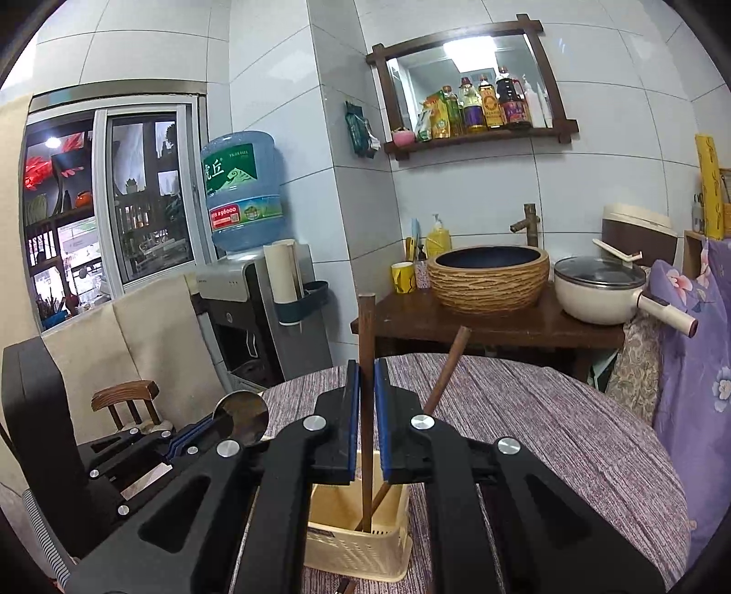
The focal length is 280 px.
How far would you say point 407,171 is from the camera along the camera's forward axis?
1.072m

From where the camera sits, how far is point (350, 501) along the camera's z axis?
0.678 feet

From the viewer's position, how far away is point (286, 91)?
77.0 centimetres

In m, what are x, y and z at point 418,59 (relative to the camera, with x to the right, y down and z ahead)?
(0.226, -0.998, 0.855)

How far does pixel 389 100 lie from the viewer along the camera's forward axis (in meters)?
0.967

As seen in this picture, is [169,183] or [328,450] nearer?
[328,450]

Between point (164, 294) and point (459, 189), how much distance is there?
1.152m

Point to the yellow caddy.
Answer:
(360, 543)

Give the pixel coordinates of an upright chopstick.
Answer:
[365,347]

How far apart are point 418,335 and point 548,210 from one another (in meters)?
0.682

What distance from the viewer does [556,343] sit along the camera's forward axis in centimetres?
55.2

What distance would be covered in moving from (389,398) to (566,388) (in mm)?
460

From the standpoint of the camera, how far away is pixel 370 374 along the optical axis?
0.119 meters

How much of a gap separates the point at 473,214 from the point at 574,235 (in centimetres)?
41.6

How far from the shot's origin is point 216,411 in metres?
0.166

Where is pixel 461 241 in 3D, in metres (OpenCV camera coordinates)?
(0.385, -0.216, 1.055)

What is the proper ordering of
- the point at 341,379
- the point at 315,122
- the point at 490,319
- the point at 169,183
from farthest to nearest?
the point at 169,183
the point at 315,122
the point at 490,319
the point at 341,379

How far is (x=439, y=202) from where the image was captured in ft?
3.440
